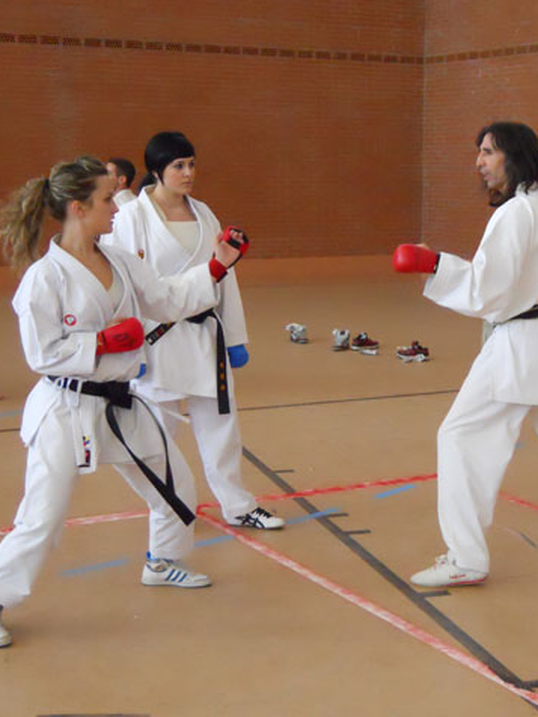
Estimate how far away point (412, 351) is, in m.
10.512
